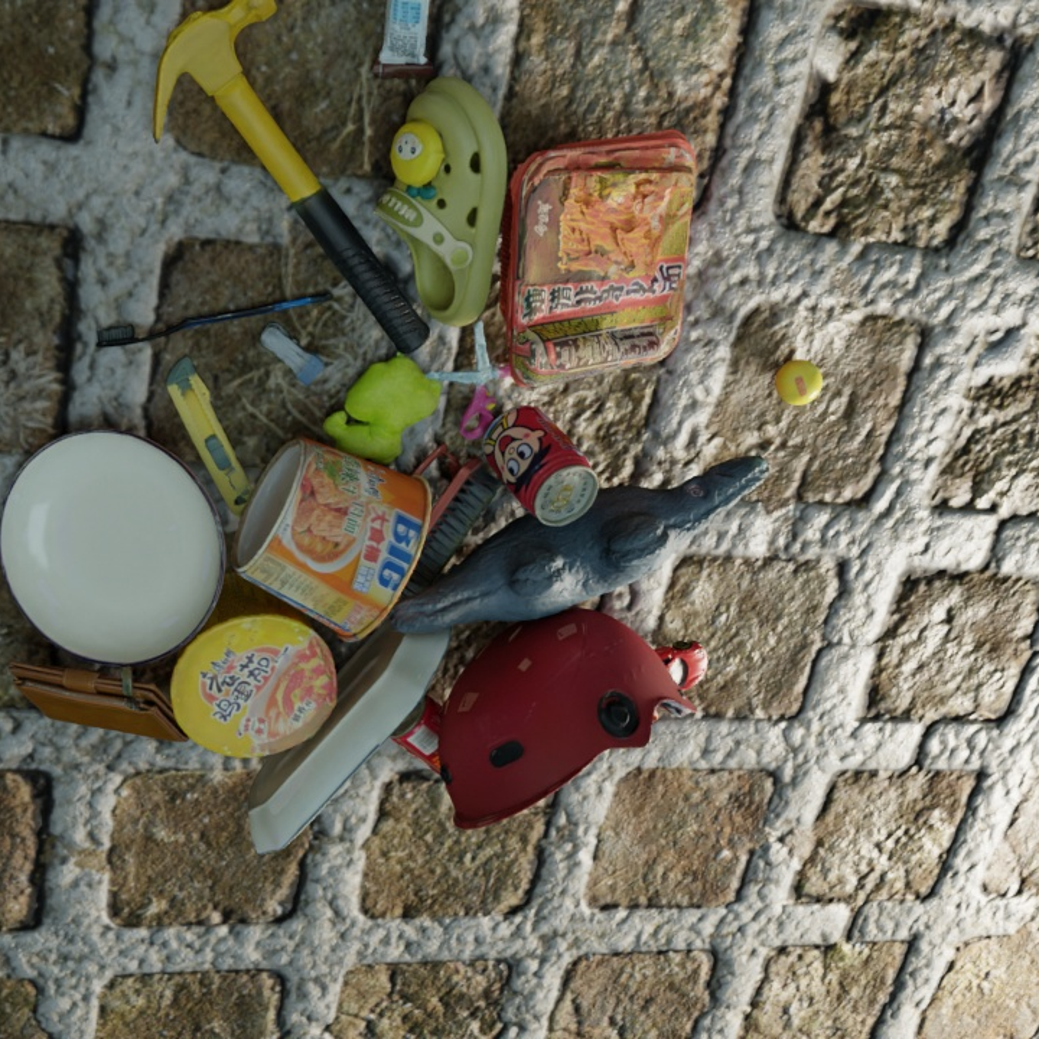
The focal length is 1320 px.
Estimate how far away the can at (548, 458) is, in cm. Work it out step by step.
Edges: (497, 416), (582, 515)
Actual size ≈ 10.9 cm
Apparent size = sqrt((582 - 497)^2 + (515 - 416)^2) = 130 px
Depth = focal length * actual size / apparent size = 1320 * 10.9 / 130 = 110.7 cm
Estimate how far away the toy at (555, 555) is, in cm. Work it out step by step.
Edges: (394, 607), (751, 490)
Actual size ≈ 32.3 cm
Apparent size = sqrt((751 - 394)^2 + (607 - 490)^2) = 376 px
Depth = focal length * actual size / apparent size = 1320 * 32.3 / 376 = 113.4 cm
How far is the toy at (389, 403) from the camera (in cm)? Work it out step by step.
Edges: (411, 358), (338, 448)
Actual size ≈ 9.5 cm
Apparent size = sqrt((411 - 338)^2 + (448 - 358)^2) = 116 px
Depth = focal length * actual size / apparent size = 1320 * 9.5 / 116 = 108.1 cm
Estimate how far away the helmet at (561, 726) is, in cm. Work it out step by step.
Edges: (446, 787), (703, 649)
Actual size ≈ 25.6 cm
Apparent size = sqrt((703 - 446)^2 + (787 - 649)^2) = 292 px
Depth = focal length * actual size / apparent size = 1320 * 25.6 / 292 = 115.7 cm
